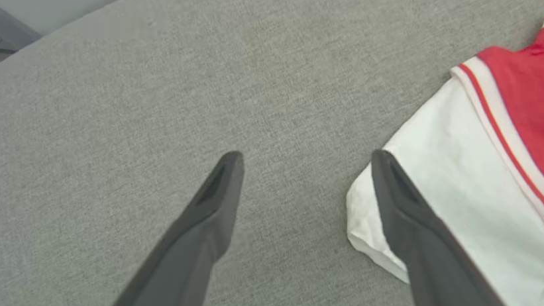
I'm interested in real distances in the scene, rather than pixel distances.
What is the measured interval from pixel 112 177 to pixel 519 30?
292mm

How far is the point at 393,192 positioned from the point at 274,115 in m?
0.139

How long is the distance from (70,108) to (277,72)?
159 mm

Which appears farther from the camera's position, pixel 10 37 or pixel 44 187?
pixel 10 37

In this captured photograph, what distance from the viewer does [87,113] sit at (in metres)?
0.244

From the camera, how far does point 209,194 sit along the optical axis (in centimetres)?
9.1

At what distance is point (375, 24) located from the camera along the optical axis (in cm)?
21.6

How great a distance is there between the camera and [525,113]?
0.180m

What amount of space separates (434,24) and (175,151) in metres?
0.196

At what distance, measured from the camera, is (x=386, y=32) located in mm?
214

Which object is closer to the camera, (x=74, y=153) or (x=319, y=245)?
(x=319, y=245)

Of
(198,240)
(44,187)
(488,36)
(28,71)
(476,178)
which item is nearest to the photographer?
(198,240)

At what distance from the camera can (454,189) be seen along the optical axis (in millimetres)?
182

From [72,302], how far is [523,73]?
1.044 feet

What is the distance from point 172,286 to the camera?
2.65 inches

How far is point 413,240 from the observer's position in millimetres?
74

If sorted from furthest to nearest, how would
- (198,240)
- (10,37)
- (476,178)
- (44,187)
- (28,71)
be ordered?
(10,37) > (28,71) > (44,187) > (476,178) > (198,240)

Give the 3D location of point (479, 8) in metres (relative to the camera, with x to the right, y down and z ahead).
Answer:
(0.142, -0.099, 0.206)

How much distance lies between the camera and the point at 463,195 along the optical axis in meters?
0.181

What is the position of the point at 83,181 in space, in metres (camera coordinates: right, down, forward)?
(-0.130, 0.019, 0.232)

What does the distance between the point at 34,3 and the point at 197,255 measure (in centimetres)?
57.3

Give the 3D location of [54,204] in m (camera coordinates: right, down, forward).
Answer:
(-0.151, 0.036, 0.233)

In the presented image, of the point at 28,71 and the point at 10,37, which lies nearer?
the point at 28,71
